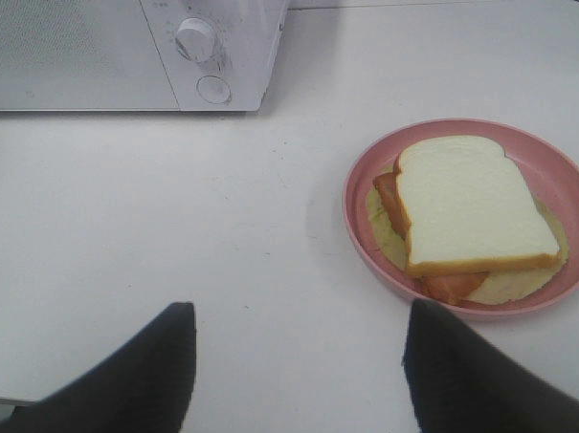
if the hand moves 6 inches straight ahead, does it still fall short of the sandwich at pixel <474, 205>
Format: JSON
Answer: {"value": true}
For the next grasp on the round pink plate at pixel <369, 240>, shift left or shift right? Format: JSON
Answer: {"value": "right"}
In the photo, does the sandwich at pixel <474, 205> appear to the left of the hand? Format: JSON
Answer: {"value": false}
